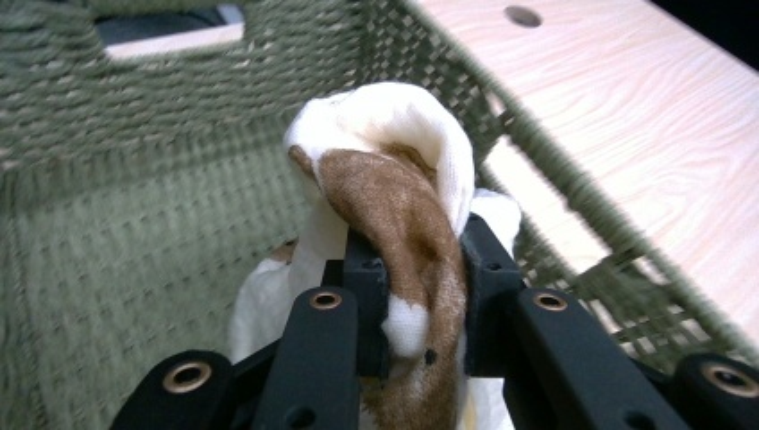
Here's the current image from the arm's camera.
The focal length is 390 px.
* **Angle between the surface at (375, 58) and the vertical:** 3°
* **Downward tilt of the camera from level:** 55°
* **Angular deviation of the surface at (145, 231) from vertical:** 90°
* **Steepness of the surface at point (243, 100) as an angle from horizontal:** 88°
